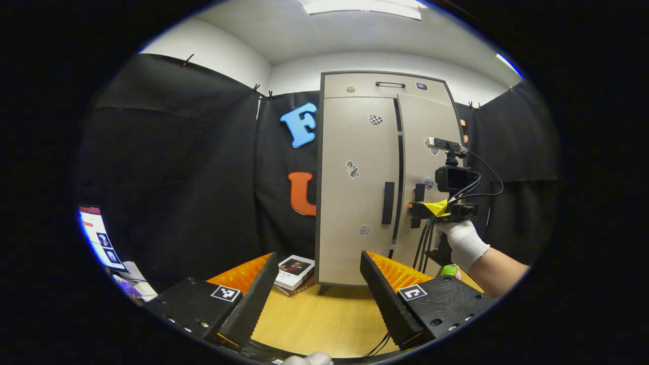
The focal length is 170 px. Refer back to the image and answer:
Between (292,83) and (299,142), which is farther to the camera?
(292,83)

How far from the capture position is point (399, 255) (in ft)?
1.606

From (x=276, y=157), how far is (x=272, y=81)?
45.78 inches

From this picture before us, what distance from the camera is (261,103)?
3.415 ft

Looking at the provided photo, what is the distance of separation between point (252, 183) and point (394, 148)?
2.912 ft

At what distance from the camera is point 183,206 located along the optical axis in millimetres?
597

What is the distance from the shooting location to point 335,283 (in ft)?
1.864

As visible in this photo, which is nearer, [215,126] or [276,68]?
[215,126]

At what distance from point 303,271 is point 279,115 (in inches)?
45.11

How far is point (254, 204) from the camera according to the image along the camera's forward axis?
1084 mm

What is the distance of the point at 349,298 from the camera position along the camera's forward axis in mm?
600

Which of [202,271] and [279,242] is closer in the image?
[202,271]

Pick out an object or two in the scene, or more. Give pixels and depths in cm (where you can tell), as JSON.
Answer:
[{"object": "shoe cabinet", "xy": [355, 177], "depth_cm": 51.5}, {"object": "wooden worktop", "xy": [319, 319]}, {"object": "lit screen", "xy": [99, 238]}, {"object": "white glove", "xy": [459, 243]}]

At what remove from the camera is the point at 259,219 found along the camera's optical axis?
108.5 centimetres

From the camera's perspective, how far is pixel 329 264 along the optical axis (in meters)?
0.561

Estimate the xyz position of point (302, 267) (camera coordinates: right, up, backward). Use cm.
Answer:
(-9.7, -47.8, -71.9)

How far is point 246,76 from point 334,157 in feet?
4.907

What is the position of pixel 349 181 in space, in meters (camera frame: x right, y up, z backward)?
(0.089, 0.013, -0.519)
